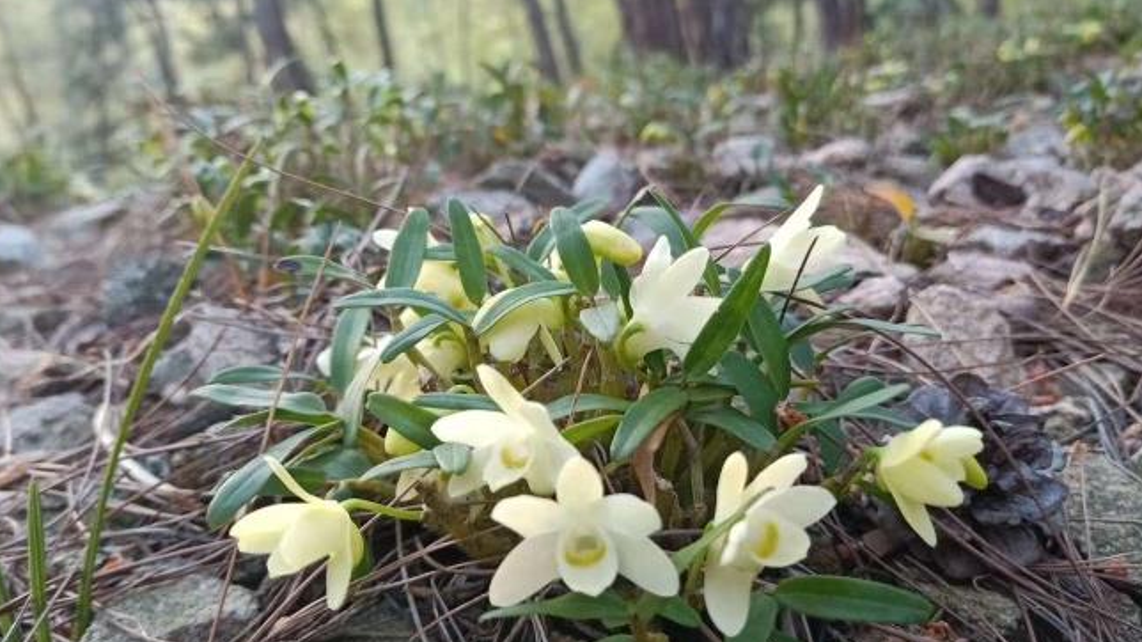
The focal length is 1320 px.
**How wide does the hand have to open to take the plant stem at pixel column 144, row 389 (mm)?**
3 millimeters

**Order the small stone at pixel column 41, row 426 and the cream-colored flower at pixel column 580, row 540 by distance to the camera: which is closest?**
the cream-colored flower

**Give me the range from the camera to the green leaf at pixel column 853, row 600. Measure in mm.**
284 millimeters

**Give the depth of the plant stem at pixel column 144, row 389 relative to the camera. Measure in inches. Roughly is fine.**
12 inches

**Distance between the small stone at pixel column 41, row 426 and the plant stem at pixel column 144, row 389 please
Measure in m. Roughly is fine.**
0.18 meters

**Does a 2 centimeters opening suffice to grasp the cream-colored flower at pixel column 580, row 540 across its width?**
nope

